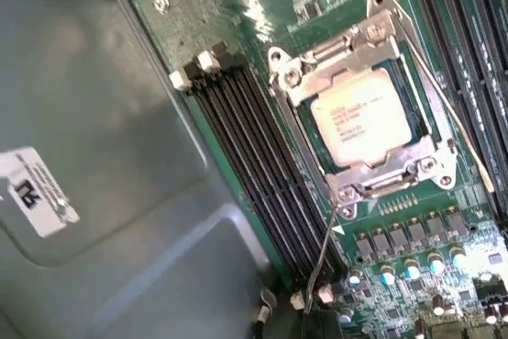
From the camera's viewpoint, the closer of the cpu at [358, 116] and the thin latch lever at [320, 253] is the cpu.
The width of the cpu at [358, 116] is 4 centimetres.
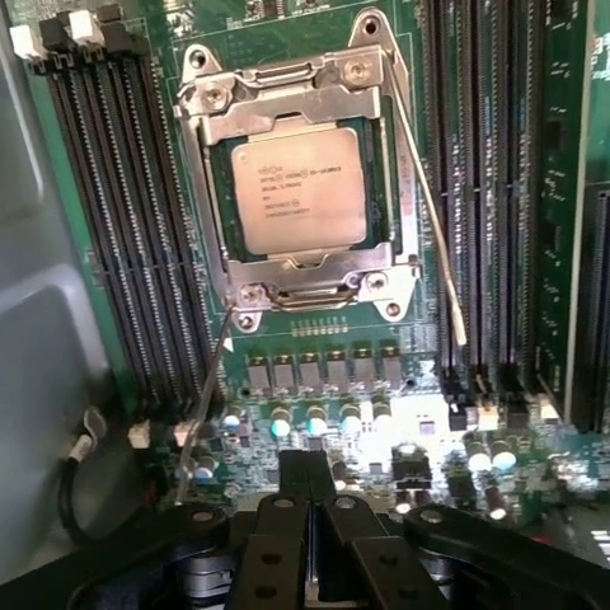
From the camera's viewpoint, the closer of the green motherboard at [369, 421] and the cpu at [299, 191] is the cpu.
